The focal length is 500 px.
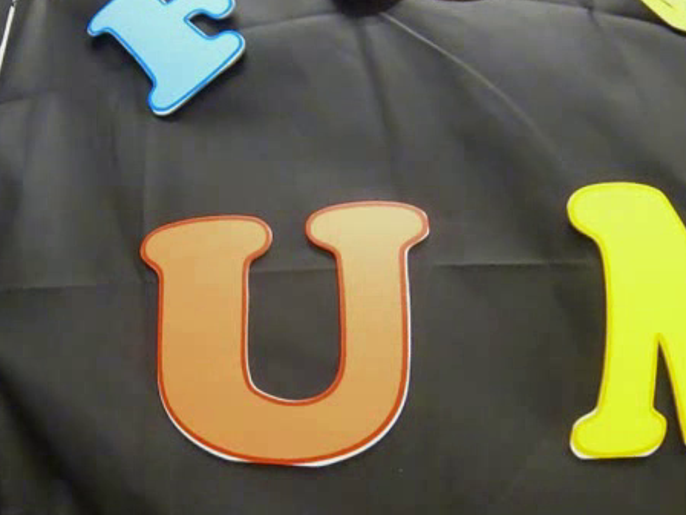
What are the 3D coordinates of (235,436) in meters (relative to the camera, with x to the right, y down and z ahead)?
(-0.105, 0.207, 0.455)

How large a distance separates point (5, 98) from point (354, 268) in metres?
0.646

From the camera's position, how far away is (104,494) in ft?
1.475

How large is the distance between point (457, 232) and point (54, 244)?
0.482m

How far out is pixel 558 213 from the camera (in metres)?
0.449

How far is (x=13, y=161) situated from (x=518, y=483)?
79.3 cm

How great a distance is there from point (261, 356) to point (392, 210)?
0.220 meters

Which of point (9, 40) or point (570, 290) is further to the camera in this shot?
point (9, 40)

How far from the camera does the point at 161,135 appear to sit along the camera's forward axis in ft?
1.931

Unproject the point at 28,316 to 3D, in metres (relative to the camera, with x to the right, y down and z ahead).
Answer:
(-0.389, 0.070, 0.509)

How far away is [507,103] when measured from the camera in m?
0.479

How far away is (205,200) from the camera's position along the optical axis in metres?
0.549

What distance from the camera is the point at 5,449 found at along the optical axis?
47.3 cm

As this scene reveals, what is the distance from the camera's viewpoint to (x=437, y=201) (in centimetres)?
49.3

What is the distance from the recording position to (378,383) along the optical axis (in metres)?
0.460

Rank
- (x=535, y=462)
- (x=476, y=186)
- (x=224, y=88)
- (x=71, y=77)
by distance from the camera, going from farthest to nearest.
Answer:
(x=71, y=77), (x=224, y=88), (x=476, y=186), (x=535, y=462)

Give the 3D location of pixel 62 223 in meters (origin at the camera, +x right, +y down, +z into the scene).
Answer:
(-0.355, -0.067, 0.557)

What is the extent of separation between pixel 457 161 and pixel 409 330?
0.662 ft

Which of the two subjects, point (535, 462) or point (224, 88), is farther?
point (224, 88)

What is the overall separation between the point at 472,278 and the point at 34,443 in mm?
572

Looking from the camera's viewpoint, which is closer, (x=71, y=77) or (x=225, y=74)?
(x=225, y=74)

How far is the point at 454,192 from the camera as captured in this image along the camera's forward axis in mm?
490

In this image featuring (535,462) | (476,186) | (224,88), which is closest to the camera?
(535,462)
